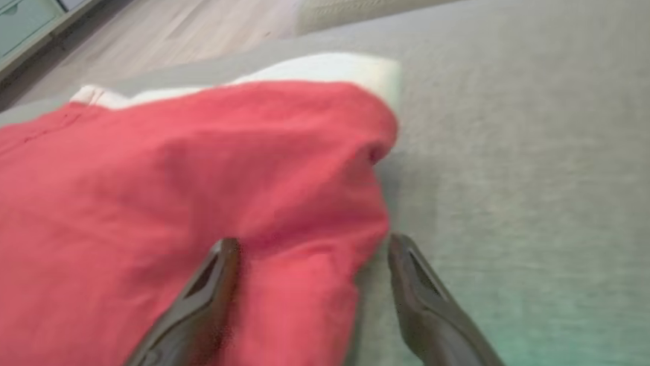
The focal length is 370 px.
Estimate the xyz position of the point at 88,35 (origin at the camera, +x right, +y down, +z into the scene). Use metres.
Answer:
(-1.373, -0.859, 2.127)

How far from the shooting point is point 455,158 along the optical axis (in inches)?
5.30

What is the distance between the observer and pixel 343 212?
10.1 cm

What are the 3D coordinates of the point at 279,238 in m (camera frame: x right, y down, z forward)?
(-0.013, 0.016, 0.101)

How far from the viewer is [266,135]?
102 millimetres

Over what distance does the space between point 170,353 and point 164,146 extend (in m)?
0.058

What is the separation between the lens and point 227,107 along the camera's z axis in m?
0.115

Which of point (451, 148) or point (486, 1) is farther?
point (486, 1)

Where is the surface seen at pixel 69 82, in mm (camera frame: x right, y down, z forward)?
(-1162, -459, 1642)

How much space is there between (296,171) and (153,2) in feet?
8.345

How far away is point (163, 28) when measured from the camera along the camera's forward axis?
68.93 inches

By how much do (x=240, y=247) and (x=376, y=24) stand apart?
8.21 inches

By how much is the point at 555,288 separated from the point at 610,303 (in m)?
0.012

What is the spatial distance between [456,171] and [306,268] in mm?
67

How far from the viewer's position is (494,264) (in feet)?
0.336

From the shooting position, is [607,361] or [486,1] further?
[486,1]

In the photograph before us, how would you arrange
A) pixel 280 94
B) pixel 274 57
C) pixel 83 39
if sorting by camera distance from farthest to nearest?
pixel 83 39 → pixel 274 57 → pixel 280 94

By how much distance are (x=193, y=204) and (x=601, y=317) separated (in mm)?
108

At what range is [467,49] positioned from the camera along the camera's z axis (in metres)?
0.189

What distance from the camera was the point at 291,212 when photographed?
0.099 meters

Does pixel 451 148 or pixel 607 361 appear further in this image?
pixel 451 148

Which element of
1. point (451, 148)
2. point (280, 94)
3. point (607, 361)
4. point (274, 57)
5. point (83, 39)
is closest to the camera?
point (607, 361)

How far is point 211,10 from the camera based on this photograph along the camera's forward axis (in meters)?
1.721
